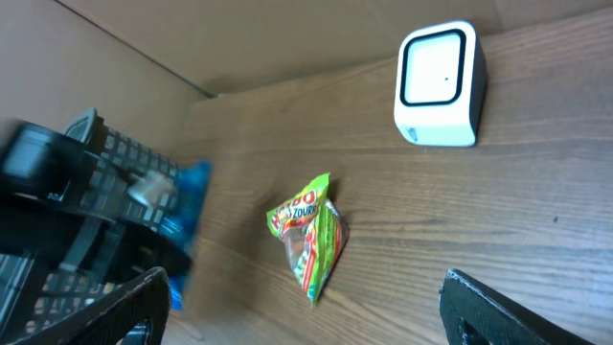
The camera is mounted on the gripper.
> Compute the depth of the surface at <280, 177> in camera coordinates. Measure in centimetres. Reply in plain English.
From the viewpoint of this photo, the surface at <280, 177> is 58.5 centimetres away.
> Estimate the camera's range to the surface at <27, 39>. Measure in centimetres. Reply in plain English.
Looking through the camera, the surface at <27, 39> is about 75.2 centimetres away.
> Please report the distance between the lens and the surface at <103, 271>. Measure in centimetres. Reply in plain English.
In camera coordinates, the surface at <103, 271> has a depth of 30.9 centimetres.
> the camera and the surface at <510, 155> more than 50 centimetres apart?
no
